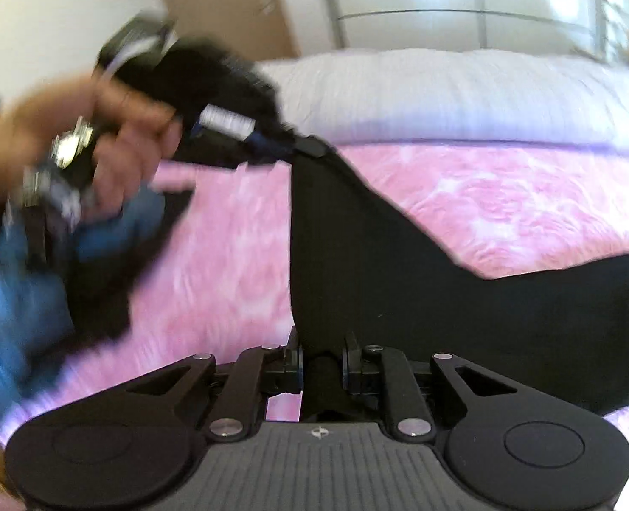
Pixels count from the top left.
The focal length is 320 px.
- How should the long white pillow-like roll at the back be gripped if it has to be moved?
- Gently, with a wide grip
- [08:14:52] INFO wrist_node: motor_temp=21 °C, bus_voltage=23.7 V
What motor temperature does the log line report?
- The log line reports a motor temperature of 21 °C.
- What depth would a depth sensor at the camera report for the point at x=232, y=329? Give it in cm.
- 40.8 cm
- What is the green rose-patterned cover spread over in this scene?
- The rose-patterned cover is pink, not green.
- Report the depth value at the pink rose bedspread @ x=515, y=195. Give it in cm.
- 46.4 cm
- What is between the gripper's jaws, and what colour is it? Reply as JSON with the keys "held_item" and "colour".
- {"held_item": "fabric", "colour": "black"}
